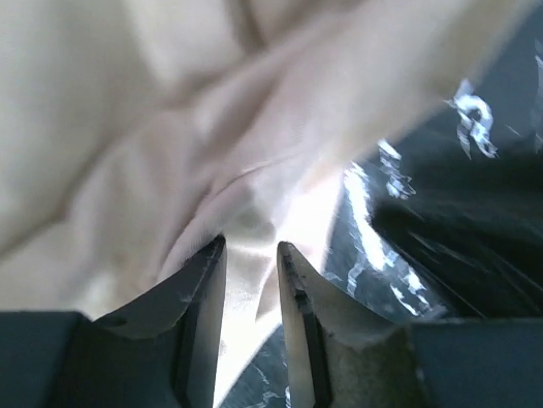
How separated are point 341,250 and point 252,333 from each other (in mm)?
65

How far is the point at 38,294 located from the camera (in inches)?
4.78

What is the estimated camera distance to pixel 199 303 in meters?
0.09

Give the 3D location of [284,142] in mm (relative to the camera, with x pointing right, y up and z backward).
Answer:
(4, 20, -131)

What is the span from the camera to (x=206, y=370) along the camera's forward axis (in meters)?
0.10

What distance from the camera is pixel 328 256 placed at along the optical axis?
0.21m

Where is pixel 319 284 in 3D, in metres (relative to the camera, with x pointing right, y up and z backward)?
(0.012, -0.020, -0.100)

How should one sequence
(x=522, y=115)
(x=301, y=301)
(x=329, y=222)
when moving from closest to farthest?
(x=301, y=301)
(x=329, y=222)
(x=522, y=115)

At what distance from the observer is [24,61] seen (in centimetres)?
9.8

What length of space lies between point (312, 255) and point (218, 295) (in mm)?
79

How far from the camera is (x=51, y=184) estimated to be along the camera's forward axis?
115 mm

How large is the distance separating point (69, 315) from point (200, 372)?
6.0 cm

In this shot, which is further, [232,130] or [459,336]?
[232,130]

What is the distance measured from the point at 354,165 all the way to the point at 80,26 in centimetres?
12.5

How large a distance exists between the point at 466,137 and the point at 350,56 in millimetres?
114

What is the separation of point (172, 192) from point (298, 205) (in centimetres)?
5.2

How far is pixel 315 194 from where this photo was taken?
164mm

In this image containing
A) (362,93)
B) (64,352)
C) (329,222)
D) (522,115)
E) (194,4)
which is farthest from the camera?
(522,115)

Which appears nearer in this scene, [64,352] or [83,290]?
[64,352]

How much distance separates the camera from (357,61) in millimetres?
132

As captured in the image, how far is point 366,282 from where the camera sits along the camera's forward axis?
0.23 meters

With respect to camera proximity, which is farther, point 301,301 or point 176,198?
point 176,198

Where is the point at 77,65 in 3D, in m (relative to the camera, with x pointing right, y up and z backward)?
(-0.053, 0.038, -0.106)
